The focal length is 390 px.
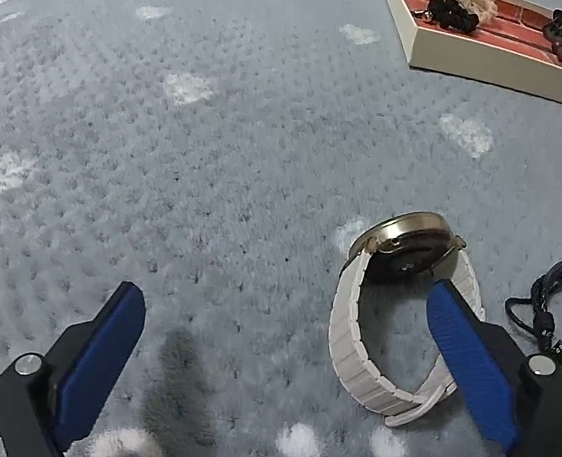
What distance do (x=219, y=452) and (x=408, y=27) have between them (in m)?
0.314

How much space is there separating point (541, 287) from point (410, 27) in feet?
0.741

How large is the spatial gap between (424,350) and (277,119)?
0.498 feet

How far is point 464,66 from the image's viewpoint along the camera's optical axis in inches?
10.63

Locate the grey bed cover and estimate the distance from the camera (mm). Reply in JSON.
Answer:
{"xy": [171, 172], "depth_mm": 188}

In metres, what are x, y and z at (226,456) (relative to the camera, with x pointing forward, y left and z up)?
(0.107, 0.017, -0.073)

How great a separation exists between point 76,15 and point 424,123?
355 millimetres

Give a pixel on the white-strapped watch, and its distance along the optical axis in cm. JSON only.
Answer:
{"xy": [400, 313], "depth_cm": 15.1}

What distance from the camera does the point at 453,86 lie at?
0.268 m

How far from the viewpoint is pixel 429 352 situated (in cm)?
13.9

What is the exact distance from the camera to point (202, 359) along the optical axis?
129 millimetres

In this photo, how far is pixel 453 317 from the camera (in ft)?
0.316

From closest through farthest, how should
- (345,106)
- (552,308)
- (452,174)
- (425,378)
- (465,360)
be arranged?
1. (465,360)
2. (425,378)
3. (552,308)
4. (452,174)
5. (345,106)

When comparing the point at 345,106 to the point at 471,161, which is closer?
the point at 471,161

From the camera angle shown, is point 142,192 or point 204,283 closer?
point 204,283

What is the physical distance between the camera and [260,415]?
0.387ft

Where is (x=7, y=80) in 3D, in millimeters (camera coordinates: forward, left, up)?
(235, 220, 110)

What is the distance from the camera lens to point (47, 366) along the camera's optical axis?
0.223 feet

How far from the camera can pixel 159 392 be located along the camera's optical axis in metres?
0.119
